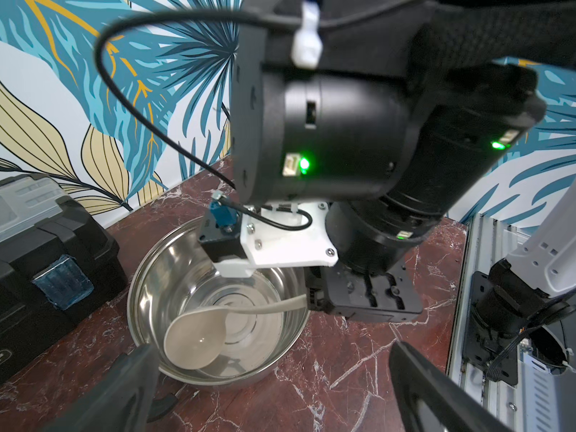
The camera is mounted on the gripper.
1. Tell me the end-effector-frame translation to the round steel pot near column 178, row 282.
16.3cm to the left; 19.8cm down; 26.1cm forward
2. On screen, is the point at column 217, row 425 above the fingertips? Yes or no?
No
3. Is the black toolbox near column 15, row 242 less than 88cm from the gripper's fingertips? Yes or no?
Yes
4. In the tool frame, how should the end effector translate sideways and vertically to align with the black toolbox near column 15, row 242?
32.9cm to the left; 8.0cm down
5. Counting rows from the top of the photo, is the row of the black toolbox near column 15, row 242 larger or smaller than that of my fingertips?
Smaller
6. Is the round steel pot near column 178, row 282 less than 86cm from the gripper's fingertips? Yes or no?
Yes
